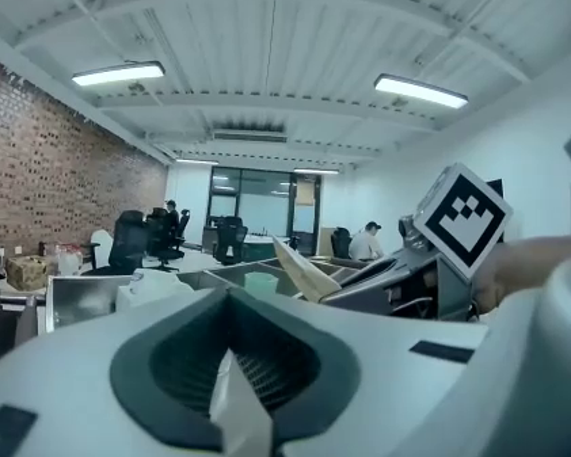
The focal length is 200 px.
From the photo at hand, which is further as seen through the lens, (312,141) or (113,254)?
(312,141)

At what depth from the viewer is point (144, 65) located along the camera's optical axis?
1361 millimetres

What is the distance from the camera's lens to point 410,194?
4.360 metres

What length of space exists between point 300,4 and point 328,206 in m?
4.768

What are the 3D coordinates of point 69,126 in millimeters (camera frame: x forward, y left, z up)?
(1919, 3597, 1585)

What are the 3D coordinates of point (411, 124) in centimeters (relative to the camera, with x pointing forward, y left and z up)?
(344.4, -249.2, 180.7)

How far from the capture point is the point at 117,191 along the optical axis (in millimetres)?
3850

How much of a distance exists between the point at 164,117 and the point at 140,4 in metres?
3.052

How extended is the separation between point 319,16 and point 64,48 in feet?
10.918

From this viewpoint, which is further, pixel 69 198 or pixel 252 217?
pixel 252 217

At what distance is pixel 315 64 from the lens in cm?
223.2

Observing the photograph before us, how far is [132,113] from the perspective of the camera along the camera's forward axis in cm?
305.9

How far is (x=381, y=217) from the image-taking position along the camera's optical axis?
5.129 metres

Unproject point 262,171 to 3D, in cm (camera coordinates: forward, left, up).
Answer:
(516.0, 56.8, 147.2)

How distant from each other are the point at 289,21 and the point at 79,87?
3729 millimetres

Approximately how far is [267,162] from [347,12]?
391.0cm

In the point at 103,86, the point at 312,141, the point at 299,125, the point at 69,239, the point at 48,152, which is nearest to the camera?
the point at 48,152

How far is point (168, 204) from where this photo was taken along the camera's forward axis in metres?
4.712

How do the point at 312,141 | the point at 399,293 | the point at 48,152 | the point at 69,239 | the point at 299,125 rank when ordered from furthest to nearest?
the point at 312,141
the point at 299,125
the point at 69,239
the point at 48,152
the point at 399,293

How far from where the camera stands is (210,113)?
3.484 meters

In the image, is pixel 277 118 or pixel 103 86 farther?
pixel 277 118

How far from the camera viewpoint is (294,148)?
4.840 meters

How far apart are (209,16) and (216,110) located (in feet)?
7.223
